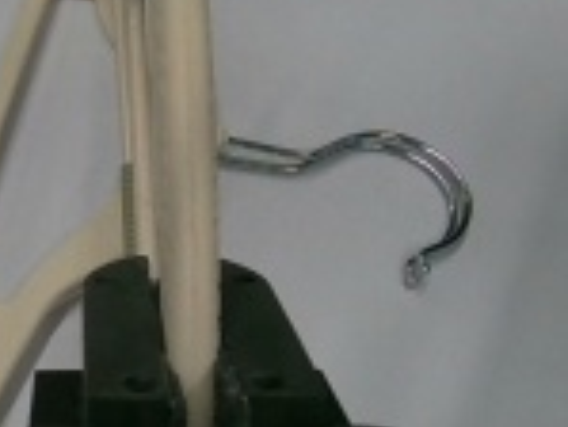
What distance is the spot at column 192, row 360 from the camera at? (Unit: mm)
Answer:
90
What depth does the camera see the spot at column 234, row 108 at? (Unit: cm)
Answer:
28.3
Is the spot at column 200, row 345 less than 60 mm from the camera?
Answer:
No.
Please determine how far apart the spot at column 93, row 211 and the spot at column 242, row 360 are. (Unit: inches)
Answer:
6.7
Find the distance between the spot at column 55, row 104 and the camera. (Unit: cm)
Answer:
27.1
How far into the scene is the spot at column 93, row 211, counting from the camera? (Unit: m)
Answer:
0.249
